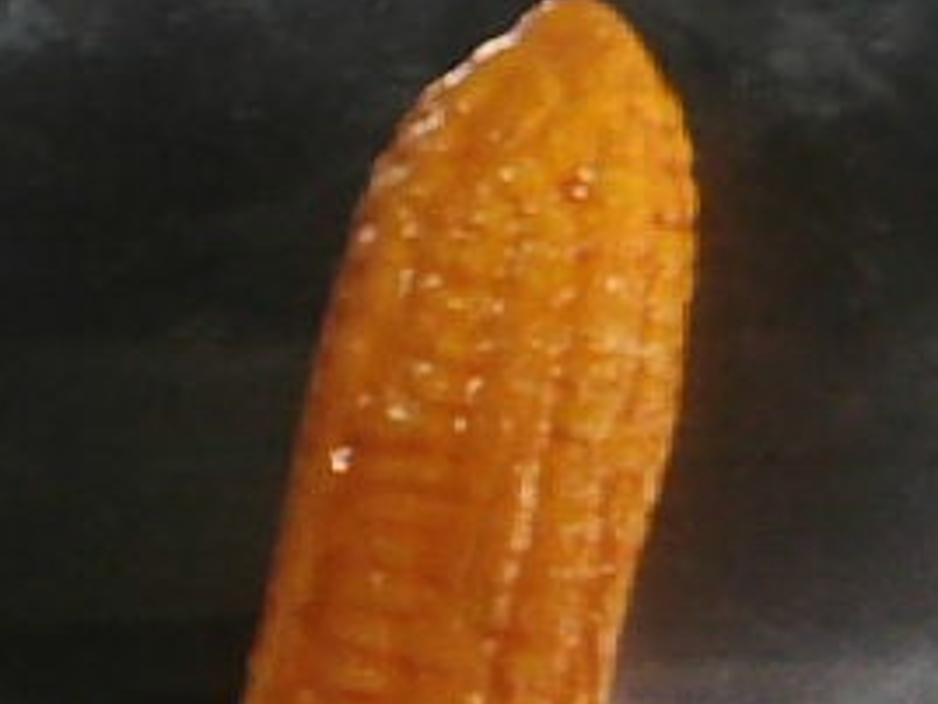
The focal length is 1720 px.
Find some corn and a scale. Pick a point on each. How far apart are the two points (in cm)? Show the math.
Corn: at (442, 681), depth ≈ 17.1 cm
Scale: at (887, 330), depth ≈ 20.6 cm
Difference across the image ≈ 6.3 cm
Depth difference = 20.6 - 17.1 = 3.5 cm
Straight-line distance = sqrt(difference across the image^2 + depth difference^2) = sqrt(6.3^2 + 3.5^2) = 7.2 cm
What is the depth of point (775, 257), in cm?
20.6
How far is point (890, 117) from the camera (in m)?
0.21
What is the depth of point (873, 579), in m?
0.21
